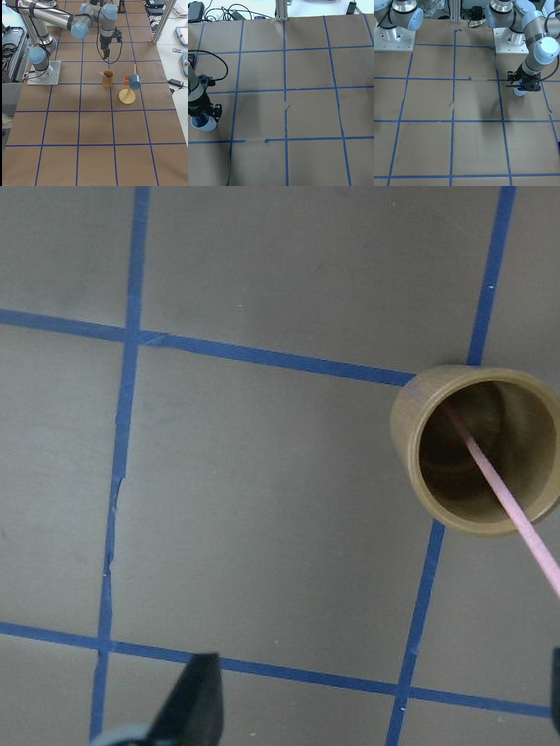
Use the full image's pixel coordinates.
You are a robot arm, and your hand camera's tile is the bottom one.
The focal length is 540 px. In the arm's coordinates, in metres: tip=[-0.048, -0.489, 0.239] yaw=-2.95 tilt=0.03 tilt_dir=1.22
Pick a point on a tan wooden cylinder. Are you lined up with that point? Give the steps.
Tan wooden cylinder: at (410, 436)
Where the gripper would land: (365, 500)
Offset right in the picture ≈ 0.019 m
Offset up in the picture ≈ 0.057 m
Picture right, in the arm's axes = (cos(yaw), sin(yaw)) = (cos(-2.95), sin(-2.95)) = (-0.982, -0.190)
Picture up, in the arm's axes = (-sin(yaw), cos(yaw)) = (0.190, -0.982)
Move = offset right × picture right + offset up × picture up = 0.019 × (-0.982, -0.190) + 0.057 × (0.190, -0.982) = (-0.008, -0.060) m
Target = tip + move = (-0.048, -0.489) + (-0.008, -0.060) = (-0.056, -0.549) m
Length of the move = √((-0.008)² + (-0.060)²) = 0.061 m
Lined up (within 0.02 m)? 0.061 ≥ 0.02, so no
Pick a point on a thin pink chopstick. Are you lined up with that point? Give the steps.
Thin pink chopstick: at (528, 525)
Where the gripper would land: (365, 500)
Offset right in the picture ≈ 0.074 m
Offset up in the picture ≈ 0.014 m, after correcting for the viewing angle (in raw pixels, the point is below the landing spot)
Picture right, in the arm's axes = (cos(yaw), sin(yaw)) = (cos(-2.95), sin(-2.95)) = (-0.982, -0.190)
Picture up, in the arm's axes = (-sin(yaw), cos(yaw)) = (0.190, -0.982)
Move = offset right × picture right + offset up × picture up = 0.074 × (-0.982, -0.190) + 0.014 × (0.190, -0.982) = (-0.070, -0.028) m
Target = tip + move = (-0.048, -0.489) + (-0.070, -0.028) = (-0.118, -0.517) m
Length of the move = √((-0.070)² + (-0.028)²) = 0.075 m
Lined up (within 0.02 m)? 0.075 ≥ 0.02, so no
